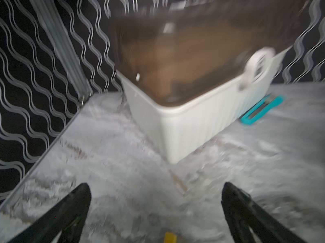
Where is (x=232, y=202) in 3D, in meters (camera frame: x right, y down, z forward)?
(0.044, 0.048, 0.091)

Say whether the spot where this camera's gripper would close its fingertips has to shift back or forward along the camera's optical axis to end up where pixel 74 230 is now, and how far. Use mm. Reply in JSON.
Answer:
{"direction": "back", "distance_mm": 20}

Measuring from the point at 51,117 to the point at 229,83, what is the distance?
420 millimetres

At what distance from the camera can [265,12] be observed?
0.581 feet

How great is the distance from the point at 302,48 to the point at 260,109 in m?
0.229

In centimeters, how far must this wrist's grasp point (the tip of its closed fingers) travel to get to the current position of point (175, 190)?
13.8

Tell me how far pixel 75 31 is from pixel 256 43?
0.475 m

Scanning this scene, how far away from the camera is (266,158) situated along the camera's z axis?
25.1 centimetres

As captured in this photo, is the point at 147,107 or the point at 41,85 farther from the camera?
the point at 41,85

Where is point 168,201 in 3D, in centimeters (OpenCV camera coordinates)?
(0.9, 11.2, 21.1)

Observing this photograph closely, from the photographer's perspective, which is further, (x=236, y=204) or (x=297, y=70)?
(x=297, y=70)

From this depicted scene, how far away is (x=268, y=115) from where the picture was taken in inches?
12.87

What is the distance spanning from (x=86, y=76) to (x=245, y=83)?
491 mm

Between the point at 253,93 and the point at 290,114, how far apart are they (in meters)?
0.116

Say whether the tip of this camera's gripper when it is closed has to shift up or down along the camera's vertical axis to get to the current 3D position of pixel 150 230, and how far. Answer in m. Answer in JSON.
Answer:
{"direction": "down", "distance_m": 0.090}

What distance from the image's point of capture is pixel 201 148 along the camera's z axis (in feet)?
0.901

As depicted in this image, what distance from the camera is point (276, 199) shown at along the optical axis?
20.4 centimetres

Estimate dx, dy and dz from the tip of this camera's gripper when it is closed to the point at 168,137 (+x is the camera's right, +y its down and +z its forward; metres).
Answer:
(0.012, -0.024, 0.103)

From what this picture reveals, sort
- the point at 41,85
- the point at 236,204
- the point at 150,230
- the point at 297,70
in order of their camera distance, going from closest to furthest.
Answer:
1. the point at 236,204
2. the point at 150,230
3. the point at 41,85
4. the point at 297,70

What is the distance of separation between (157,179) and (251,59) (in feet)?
0.736

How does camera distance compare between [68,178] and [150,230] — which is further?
[68,178]

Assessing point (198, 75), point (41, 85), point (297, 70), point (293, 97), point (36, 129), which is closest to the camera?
point (198, 75)

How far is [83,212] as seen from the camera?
0.085m

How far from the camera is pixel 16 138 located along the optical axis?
0.265 metres

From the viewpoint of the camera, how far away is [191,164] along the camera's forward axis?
9.94 inches

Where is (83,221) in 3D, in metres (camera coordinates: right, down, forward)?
(-0.049, 0.059, 0.086)

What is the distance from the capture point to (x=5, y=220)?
0.676 ft
